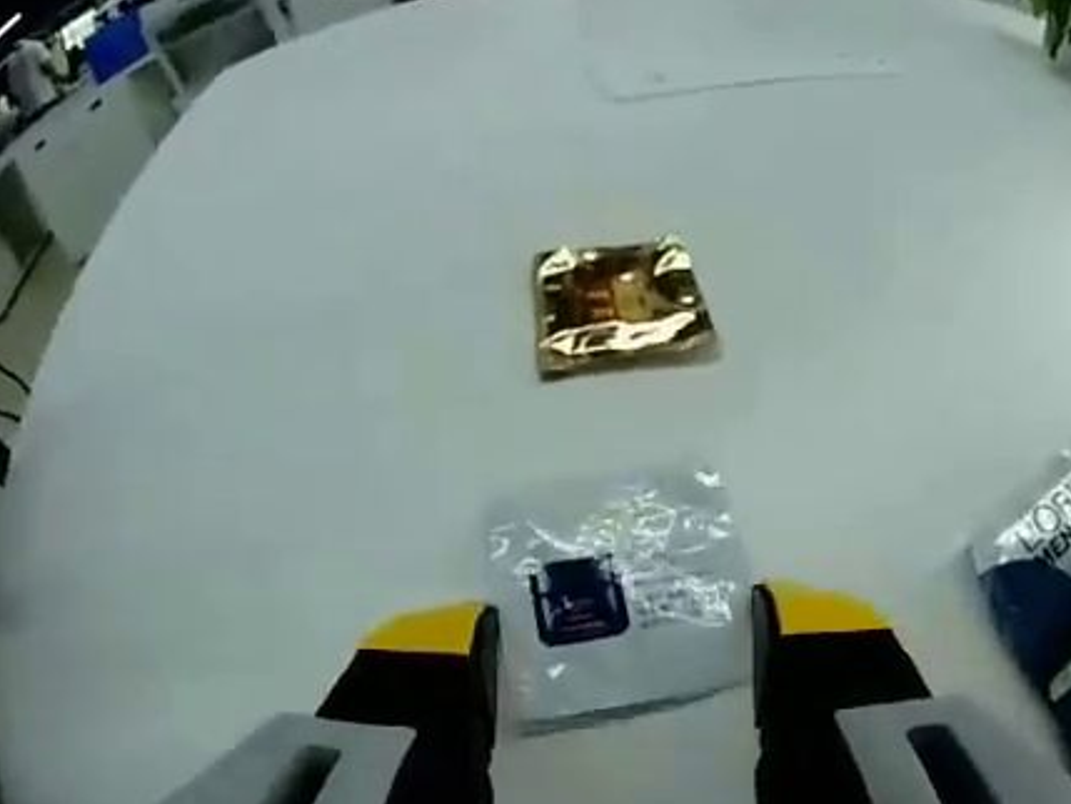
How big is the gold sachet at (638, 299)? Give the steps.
Physical span ≈ 6.4 cm
Edge pixels: (538, 315), (701, 290)
Span in the image = √((701 − 538)² + (315 − 290)²) = 165 px
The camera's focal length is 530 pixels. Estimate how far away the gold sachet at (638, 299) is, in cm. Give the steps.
Depth = focal length × physical span ÷ span in the image = 530 × 6.4 ÷ 165 = 20.6 cm
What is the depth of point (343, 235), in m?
0.247
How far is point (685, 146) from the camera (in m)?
0.284
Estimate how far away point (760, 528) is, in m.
0.143
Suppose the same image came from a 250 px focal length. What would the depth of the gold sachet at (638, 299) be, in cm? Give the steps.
Depth = focal length × physical span ÷ span in the image = 250 × 6.4 ÷ 165 = 9.7 cm
